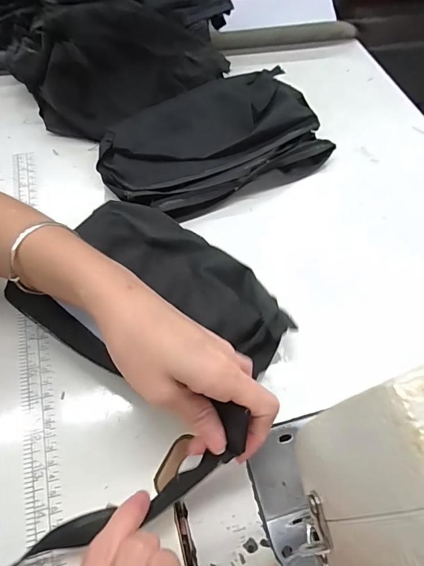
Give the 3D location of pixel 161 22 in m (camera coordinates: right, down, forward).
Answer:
(-0.062, -0.319, 0.482)

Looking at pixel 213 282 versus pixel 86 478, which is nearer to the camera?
pixel 86 478

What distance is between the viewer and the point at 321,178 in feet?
1.48

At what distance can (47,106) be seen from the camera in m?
0.44

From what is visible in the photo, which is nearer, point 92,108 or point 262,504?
point 262,504

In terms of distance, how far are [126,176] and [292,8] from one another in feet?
1.89

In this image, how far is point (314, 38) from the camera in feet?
1.98

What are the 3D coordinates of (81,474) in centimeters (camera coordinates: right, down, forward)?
(-9.0, 13.2, 27.3)

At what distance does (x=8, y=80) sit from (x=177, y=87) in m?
0.22

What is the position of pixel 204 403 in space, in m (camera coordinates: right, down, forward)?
(-0.004, 0.075, 0.244)

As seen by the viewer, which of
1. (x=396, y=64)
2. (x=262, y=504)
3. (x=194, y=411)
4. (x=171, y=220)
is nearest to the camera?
(x=194, y=411)

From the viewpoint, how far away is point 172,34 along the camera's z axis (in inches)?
18.93

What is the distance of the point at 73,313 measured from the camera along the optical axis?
30.4 cm

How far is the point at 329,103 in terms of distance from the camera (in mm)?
503

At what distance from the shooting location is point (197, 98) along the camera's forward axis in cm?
47.3

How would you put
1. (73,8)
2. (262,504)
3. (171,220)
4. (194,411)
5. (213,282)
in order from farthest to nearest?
1. (73,8)
2. (171,220)
3. (213,282)
4. (262,504)
5. (194,411)

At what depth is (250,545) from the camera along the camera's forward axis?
0.836 feet

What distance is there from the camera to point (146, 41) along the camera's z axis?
469 mm

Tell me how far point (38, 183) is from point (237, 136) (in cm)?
22.6

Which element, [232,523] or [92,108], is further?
[92,108]

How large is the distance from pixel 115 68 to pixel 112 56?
0.48 inches

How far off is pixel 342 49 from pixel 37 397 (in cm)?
64.9

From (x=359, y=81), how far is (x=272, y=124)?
21.3 centimetres
